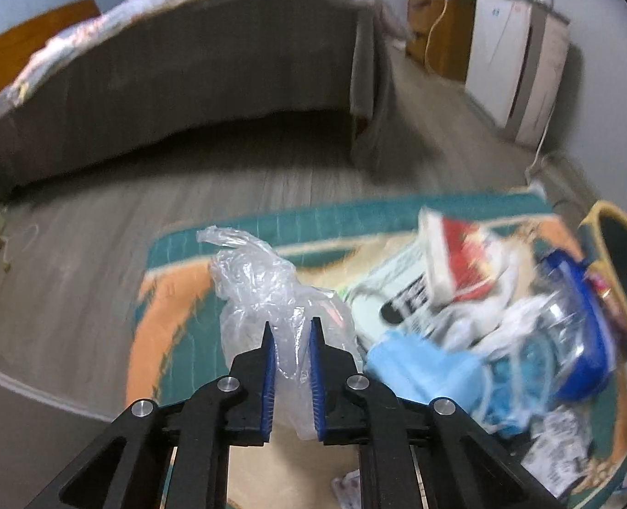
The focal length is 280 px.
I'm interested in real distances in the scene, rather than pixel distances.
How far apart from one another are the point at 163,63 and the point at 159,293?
64.4 cm

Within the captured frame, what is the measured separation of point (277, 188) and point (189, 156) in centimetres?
35.1

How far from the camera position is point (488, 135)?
33.82 inches

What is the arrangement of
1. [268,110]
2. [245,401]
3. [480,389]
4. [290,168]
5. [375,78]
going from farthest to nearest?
[290,168], [268,110], [375,78], [480,389], [245,401]

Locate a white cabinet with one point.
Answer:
(519, 63)

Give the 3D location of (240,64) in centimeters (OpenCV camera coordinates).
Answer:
(-16.5, -45.2, 54.1)

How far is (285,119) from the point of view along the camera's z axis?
88.9 cm

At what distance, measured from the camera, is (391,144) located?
2.572 ft

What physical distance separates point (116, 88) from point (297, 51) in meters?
0.521

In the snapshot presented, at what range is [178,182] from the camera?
27.91 inches

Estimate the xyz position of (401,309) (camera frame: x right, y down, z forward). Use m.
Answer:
(0.067, 0.042, 0.205)

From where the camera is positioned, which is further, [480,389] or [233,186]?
[233,186]

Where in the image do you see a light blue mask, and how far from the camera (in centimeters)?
(418, 365), 14.7 centimeters

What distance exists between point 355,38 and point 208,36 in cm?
33.9

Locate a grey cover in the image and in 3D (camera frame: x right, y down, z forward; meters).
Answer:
[180,86], at (-0.335, -0.438, 0.574)

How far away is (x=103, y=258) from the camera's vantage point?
564 mm

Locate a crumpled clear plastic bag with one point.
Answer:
(258, 278)

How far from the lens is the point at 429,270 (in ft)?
0.677

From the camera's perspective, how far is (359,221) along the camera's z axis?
0.270 metres

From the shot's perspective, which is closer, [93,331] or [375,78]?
[93,331]

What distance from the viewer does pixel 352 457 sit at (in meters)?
0.158
